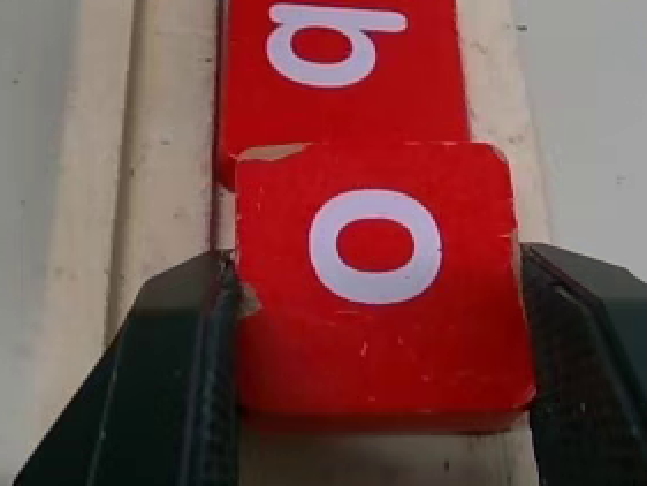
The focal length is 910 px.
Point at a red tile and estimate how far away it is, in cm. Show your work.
Pixel: (385, 321)
Edge pixels: (385, 146), (385, 429)
Span in pixels = 429 − 146 = 283 px
True span ≈ 3.1 cm
Depth = focal length × true span / span in pixels = 910 × 3.1 / 283 = 10.0 cm
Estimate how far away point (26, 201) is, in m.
0.116
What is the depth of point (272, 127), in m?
0.113
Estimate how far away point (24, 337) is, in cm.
10.8
